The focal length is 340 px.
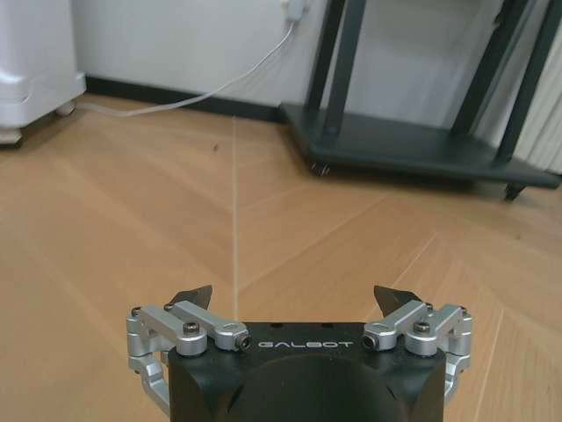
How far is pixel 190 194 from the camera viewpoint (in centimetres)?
63.8

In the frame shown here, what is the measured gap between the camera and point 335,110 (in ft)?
2.74

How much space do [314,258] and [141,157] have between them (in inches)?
17.49

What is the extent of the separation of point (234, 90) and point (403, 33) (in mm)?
563

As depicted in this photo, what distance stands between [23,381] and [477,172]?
93.1cm

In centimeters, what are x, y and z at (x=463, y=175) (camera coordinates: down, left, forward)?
(-9.4, -45.4, 83.1)

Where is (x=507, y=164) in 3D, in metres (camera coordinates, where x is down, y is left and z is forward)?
(-0.134, -0.628, 0.924)

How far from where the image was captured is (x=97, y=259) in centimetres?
44.4

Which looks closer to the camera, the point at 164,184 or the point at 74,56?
the point at 164,184

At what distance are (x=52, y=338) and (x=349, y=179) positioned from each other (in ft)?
2.27

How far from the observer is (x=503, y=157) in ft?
3.16

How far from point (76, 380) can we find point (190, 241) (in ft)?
0.80

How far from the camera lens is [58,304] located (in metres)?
0.37

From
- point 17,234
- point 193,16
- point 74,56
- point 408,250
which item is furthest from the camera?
point 193,16

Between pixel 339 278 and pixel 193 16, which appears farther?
pixel 193 16

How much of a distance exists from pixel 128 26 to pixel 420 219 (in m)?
0.95

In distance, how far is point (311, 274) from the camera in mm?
504

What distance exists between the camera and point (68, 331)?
345 millimetres

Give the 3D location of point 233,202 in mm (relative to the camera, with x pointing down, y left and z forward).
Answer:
(-21, 82, 646)

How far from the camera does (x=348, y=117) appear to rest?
1.08 m

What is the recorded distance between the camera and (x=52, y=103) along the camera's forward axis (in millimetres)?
688

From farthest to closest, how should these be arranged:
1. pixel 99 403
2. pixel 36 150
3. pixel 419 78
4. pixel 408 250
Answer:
pixel 419 78 > pixel 36 150 > pixel 408 250 > pixel 99 403

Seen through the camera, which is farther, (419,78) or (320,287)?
(419,78)
